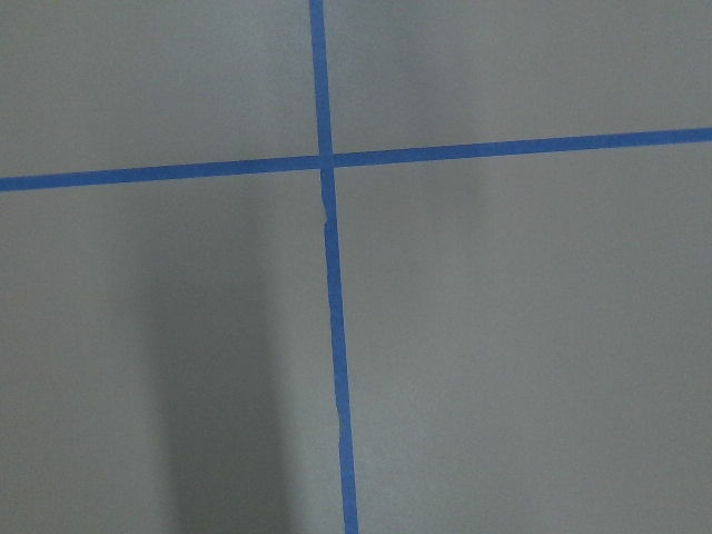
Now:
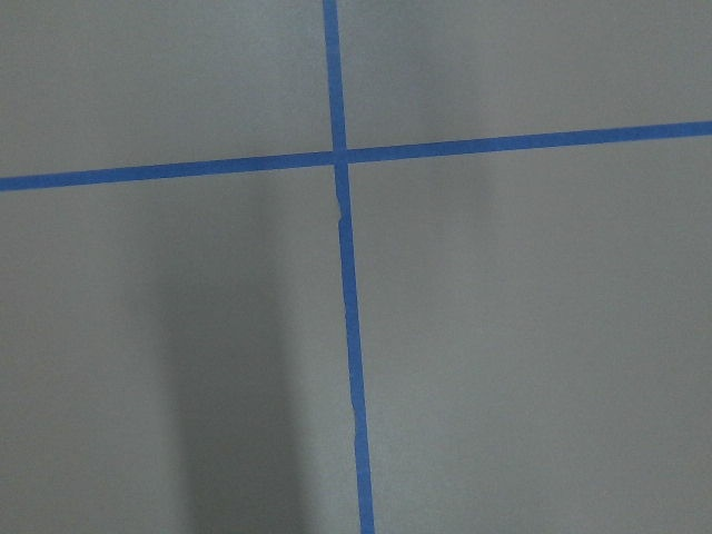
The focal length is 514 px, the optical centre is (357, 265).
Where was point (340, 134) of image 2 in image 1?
[327, 138]
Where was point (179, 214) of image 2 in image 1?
[166, 216]
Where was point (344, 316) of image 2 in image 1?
[329, 319]
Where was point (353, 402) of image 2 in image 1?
[337, 404]
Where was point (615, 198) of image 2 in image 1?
[597, 204]
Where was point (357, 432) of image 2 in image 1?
[342, 434]
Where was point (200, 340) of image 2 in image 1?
[186, 343]
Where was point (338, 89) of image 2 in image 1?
[325, 94]
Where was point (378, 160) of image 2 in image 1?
[364, 165]
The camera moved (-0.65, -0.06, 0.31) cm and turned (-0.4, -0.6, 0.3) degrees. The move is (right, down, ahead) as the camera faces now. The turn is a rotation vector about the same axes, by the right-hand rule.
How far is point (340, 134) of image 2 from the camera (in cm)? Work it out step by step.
Same point in image 1: (327, 138)
Lens distortion: small
Without the rotation = (327, 138) rotated by (0.4, 0.6, -0.3) degrees = (332, 134)
Disparity in x = 332 - 340 = -8 px, too small to triangulate
Estimated depth ≈ 37.4 cm
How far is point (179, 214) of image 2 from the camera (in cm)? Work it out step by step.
Same point in image 1: (166, 216)
Lens distortion: small
Without the rotation = (166, 216) rotated by (0.4, 0.6, -0.3) degrees = (172, 214)
Disparity in x = 172 - 179 = -7 px, too small to triangulate
Estimated depth ≈ 37.3 cm
